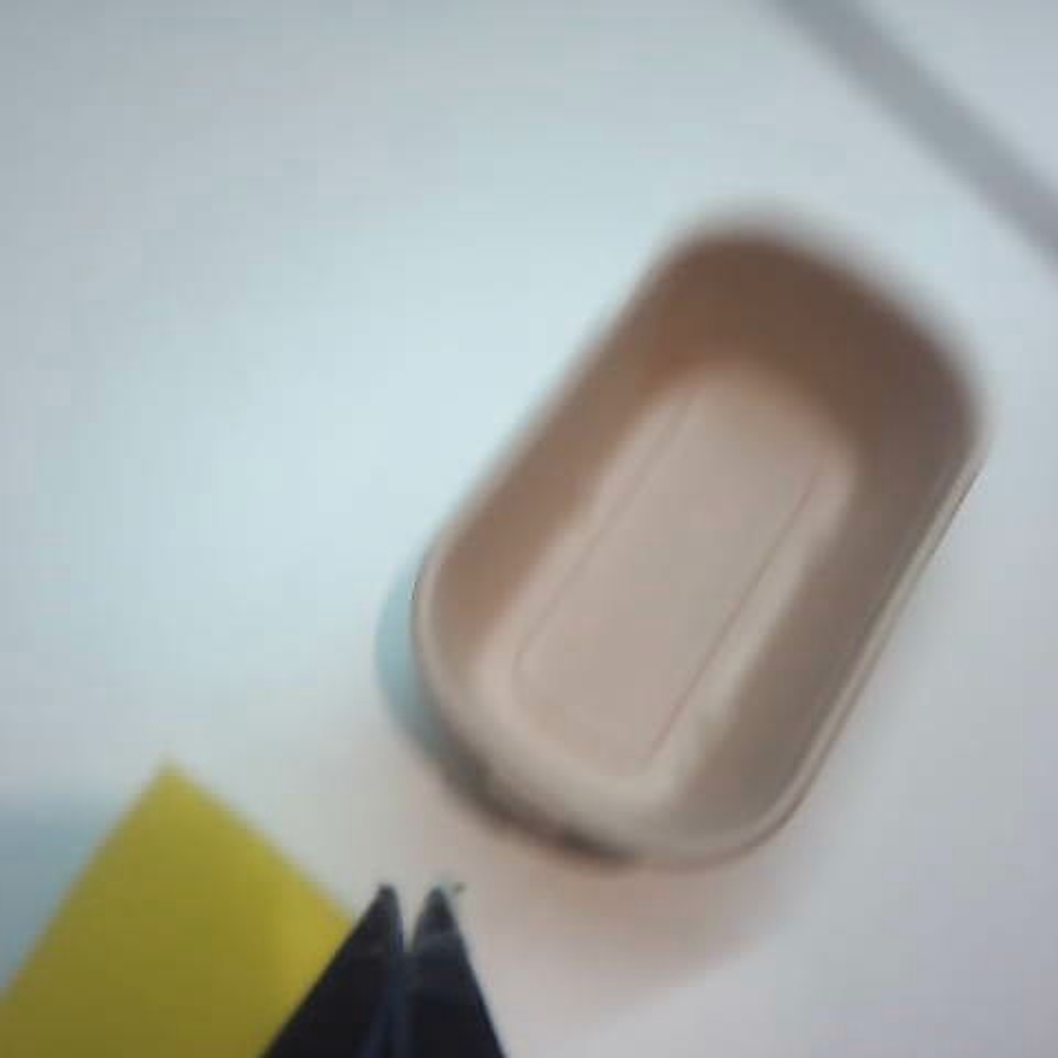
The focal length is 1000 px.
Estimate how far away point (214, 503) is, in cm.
31.0
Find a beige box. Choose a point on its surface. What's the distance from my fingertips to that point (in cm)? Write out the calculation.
Where the fingertips would meet: pixel (414, 932), depth ≈ 9.5 cm
Beige box: pixel (706, 541), depth ≈ 32.9 cm
Ahead = object depth − fingertip depth = 32.9 − 9.5 = 23.4 cm
Right of the fingertips ≈ 7.3 cm
Down from the fingertips ≈ -3.5 cm
Distance = √(ahead² + right² + down²) = √(23.4² + 7.3² + (-3.5)²) = 24.8 cm
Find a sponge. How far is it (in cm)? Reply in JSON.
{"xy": [155, 946], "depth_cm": 23.7}
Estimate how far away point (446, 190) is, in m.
0.363
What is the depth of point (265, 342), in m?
0.332
